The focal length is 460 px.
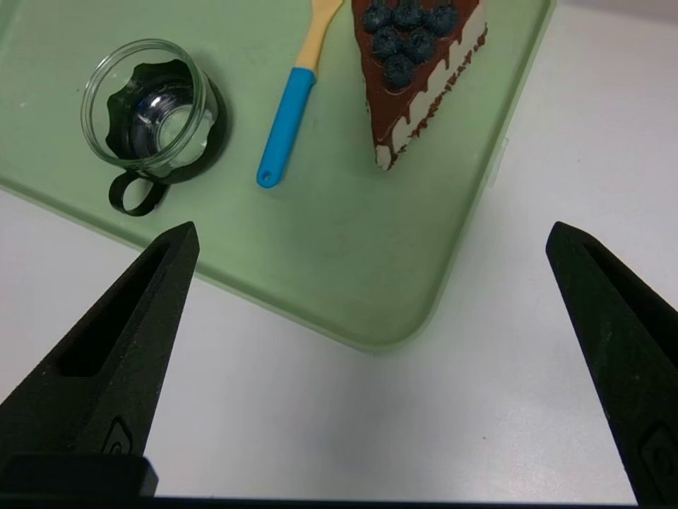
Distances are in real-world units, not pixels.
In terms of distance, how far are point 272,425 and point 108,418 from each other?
0.211 meters

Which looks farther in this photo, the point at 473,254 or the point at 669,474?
the point at 473,254

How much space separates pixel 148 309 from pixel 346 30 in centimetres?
25.7

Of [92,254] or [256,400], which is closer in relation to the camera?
[256,400]

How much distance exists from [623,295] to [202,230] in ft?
0.817

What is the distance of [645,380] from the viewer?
0.252 ft

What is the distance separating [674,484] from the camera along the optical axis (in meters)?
0.069

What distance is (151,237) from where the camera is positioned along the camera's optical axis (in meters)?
0.299

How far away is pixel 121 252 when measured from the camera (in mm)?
304

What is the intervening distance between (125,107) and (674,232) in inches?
12.51

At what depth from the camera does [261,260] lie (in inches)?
11.06

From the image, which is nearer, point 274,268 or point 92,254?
point 274,268

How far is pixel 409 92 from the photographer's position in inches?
9.03

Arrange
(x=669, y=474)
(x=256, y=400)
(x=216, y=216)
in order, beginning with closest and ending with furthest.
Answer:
(x=669, y=474)
(x=256, y=400)
(x=216, y=216)

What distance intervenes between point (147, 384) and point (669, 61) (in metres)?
0.299

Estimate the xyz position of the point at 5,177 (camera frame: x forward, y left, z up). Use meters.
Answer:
(0.332, 0.247, 0.057)

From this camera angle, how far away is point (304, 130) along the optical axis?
11.27 inches

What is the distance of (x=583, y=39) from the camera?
26.0cm

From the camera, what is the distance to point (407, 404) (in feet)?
0.829

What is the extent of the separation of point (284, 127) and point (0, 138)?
0.762ft

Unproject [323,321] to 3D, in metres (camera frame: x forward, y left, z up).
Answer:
(0.268, 0.009, -0.039)

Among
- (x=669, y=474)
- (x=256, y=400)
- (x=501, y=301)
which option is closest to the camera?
(x=669, y=474)

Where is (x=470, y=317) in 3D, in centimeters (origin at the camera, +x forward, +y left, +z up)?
(25.2, -7.2, -3.4)
